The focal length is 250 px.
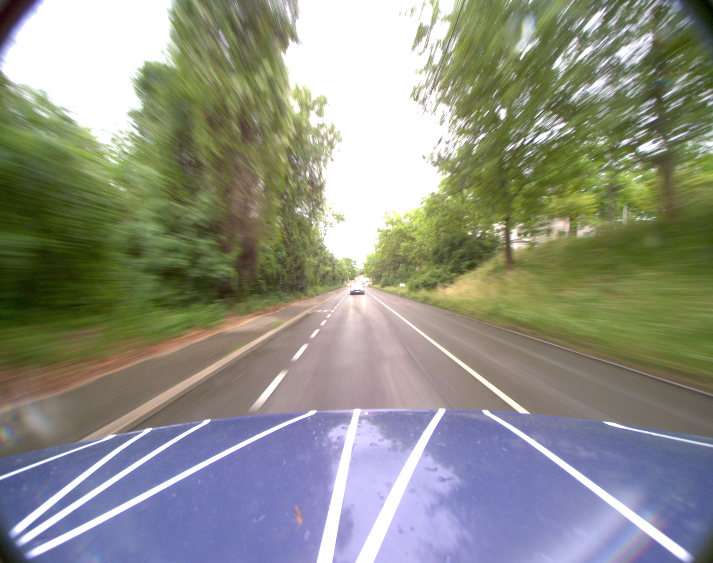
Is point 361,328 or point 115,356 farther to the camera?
point 361,328

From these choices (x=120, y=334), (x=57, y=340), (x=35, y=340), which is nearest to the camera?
(x=35, y=340)

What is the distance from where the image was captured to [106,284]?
582cm

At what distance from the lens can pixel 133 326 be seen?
5364 mm

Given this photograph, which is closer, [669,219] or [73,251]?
[73,251]

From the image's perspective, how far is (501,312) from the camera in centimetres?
997

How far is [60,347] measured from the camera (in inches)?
177

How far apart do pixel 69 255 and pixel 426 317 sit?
11.6 metres

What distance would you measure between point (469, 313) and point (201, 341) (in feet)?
36.2

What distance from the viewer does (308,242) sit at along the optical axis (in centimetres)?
1755

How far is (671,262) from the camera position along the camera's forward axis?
24.9 ft

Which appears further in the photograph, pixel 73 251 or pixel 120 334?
pixel 120 334

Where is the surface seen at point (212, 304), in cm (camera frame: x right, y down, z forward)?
(-479, 67, 826)

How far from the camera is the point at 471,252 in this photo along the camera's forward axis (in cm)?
2226

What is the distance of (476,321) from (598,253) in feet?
20.2

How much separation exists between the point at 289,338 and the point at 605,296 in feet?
32.0

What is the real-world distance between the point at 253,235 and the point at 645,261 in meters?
13.5

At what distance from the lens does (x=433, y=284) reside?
2141 centimetres

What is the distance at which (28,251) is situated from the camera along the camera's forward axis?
369cm

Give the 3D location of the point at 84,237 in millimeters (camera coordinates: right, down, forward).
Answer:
(-4912, -849, 4501)

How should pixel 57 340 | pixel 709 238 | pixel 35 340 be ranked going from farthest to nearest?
pixel 709 238 > pixel 57 340 > pixel 35 340

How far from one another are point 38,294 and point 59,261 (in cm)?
116

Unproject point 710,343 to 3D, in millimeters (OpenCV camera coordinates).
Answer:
(6272, 1043, 4448)
